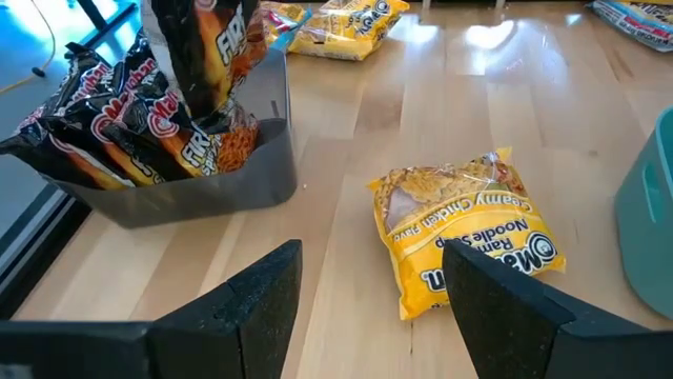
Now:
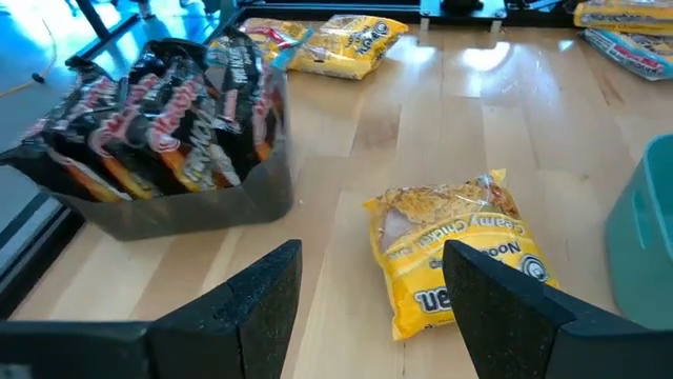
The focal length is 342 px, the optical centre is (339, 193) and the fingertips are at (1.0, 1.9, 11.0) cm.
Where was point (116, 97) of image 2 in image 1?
[113, 82]
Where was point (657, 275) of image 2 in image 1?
[671, 250]
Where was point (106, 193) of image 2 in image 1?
[109, 180]
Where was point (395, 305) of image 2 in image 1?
[402, 285]
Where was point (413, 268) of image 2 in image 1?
[419, 247]
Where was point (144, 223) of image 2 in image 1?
[148, 210]
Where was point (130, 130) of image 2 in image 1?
[129, 115]
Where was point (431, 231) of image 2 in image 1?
[437, 210]
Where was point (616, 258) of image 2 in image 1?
[627, 234]
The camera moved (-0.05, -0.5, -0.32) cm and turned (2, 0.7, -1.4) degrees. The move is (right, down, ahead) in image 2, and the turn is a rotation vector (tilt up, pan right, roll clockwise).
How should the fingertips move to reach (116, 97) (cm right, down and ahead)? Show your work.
In image 1: (113, 82)
Lens distortion: small
Corrected for the turn = (113, 82) rotated by (-2, -0.7, 1.4) degrees = (112, 89)
Shift in y = 89 - 97 = -8 px, too small to triangulate
Depth by eye ≈ 26.9 cm
Right of the camera ≈ -17.8 cm
Down from the camera ≈ -7.6 cm
Offset = (right, down, depth) - fingertips = (-17.8, -7.6, 26.9) - (1.0, 1.9, 11.0) = (-18.8, -9.5, 15.9) cm
Between the fingers? no
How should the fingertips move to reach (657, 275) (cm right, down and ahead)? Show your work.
In image 1: (671, 250)
Lens distortion: small
Corrected for the turn = (671, 250) rotated by (-2, -0.7, 1.4) degrees = (664, 270)
Shift in x = 664 - 657 = 7 px, too small to triangulate
Depth by eye ≈ 20.4 cm
Right of the camera ≈ 19.2 cm
Down from the camera ≈ 5.0 cm
Offset = (right, down, depth) - fingertips = (19.2, 5.0, 20.4) - (1.0, 1.9, 11.0) = (18.2, 3.1, 9.4) cm
Between the fingers? no
